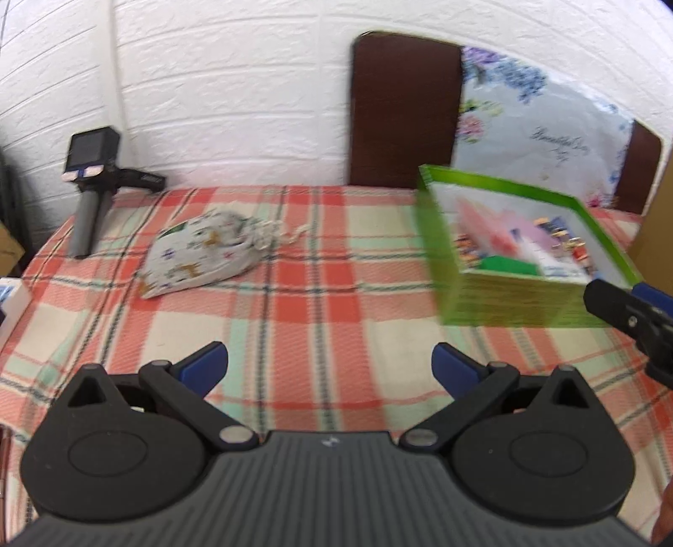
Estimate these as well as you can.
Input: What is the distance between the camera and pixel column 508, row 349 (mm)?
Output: 242 millimeters or so.
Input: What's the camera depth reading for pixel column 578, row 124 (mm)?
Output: About 384 millimeters from the camera.
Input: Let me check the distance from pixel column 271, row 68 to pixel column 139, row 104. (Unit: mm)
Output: 214 millimeters or so.
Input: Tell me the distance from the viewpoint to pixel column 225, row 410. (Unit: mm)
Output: Estimated at 201 millimeters.
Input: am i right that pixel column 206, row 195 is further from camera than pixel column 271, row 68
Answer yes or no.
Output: Yes
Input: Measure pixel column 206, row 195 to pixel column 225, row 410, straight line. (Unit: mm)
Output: It's about 329 millimeters.
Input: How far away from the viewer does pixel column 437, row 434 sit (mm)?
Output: Around 59 millimeters.
